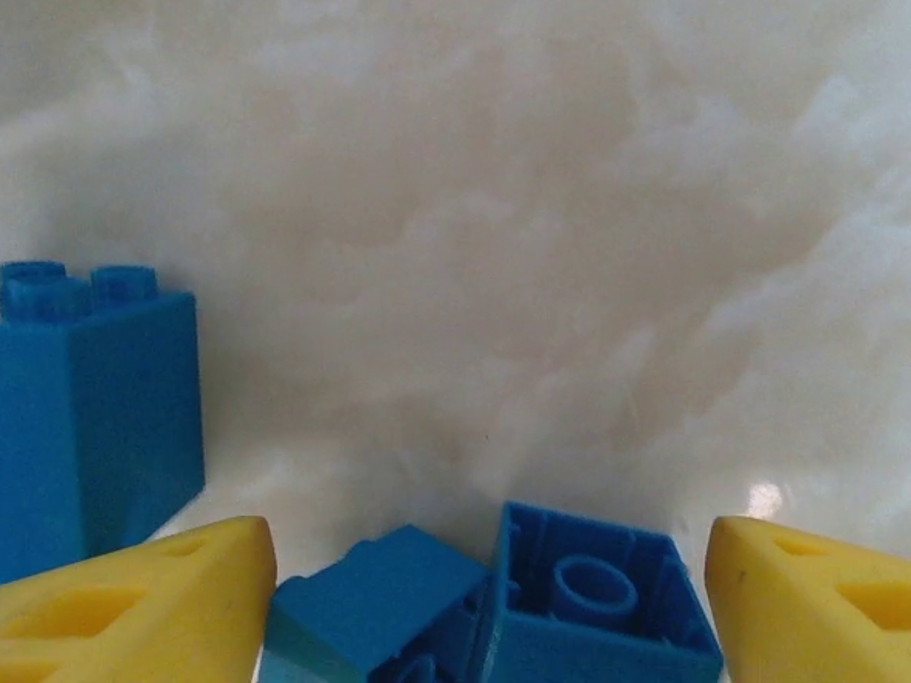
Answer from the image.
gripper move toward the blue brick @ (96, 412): 2.2 inches left, 0.9 inches up, 0.1 inches forward
